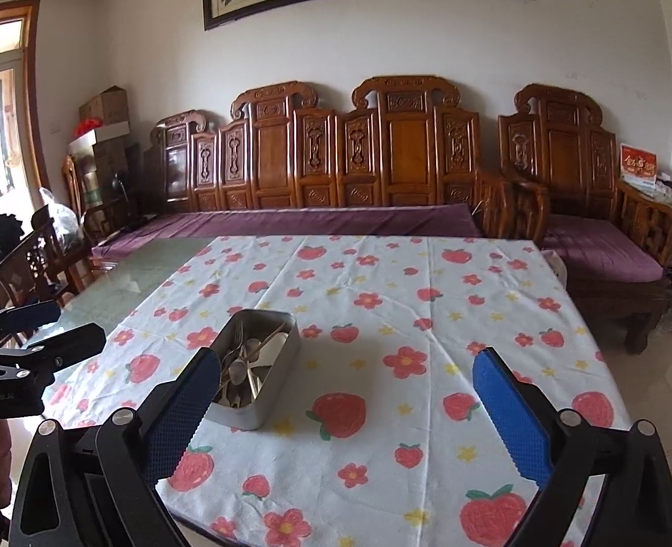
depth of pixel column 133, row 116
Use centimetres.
172 centimetres
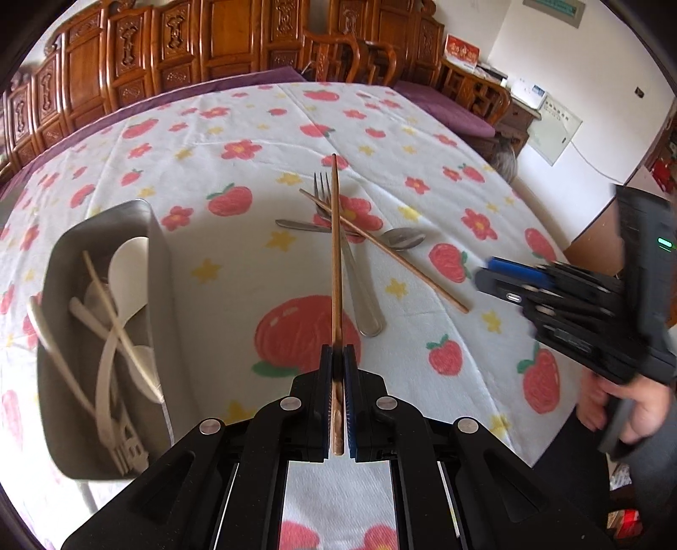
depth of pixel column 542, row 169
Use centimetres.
118 centimetres
